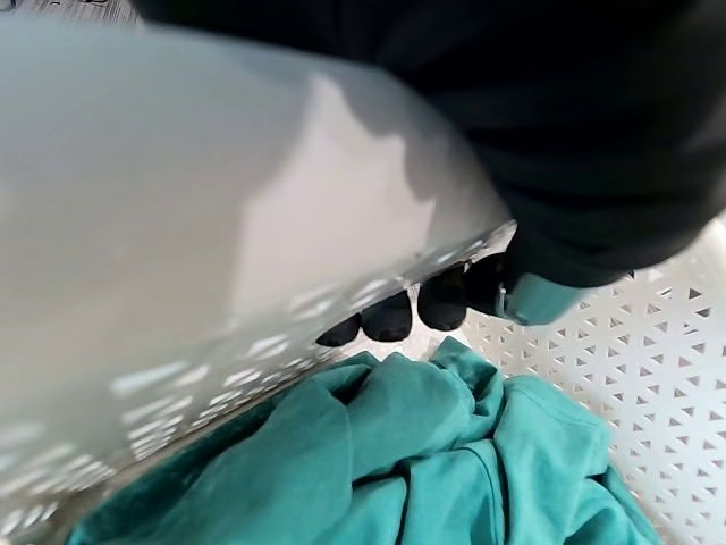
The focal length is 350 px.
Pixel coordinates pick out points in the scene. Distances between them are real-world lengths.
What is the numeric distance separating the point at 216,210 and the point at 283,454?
0.08m

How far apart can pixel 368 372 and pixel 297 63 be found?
113 mm

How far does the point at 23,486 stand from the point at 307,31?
0.289 feet

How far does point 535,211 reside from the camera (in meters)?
0.07

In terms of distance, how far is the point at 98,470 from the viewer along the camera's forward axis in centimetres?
9.3

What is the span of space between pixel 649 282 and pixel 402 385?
0.465 feet

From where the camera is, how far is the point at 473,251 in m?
0.10

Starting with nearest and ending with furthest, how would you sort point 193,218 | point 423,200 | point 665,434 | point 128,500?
point 193,218 → point 423,200 → point 128,500 → point 665,434

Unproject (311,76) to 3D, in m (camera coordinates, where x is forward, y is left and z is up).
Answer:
(0.044, 0.007, 0.027)

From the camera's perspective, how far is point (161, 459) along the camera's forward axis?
11.3cm

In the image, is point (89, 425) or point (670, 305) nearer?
point (89, 425)

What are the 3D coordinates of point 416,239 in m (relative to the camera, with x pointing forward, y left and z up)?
(0.065, -0.009, 0.010)

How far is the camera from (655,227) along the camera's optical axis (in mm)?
66

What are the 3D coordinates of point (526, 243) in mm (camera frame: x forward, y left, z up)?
(85, -37, 12)

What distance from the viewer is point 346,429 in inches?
4.26

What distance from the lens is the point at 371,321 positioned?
118 mm

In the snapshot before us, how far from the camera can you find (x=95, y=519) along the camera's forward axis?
9.6 centimetres

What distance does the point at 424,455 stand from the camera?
4.67 inches

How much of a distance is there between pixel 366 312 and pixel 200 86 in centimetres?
8.5

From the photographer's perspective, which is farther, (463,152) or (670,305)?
(670,305)

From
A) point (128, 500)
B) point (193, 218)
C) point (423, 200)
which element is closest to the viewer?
point (193, 218)

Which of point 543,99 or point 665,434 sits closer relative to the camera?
point 543,99

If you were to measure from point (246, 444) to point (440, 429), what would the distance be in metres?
0.06
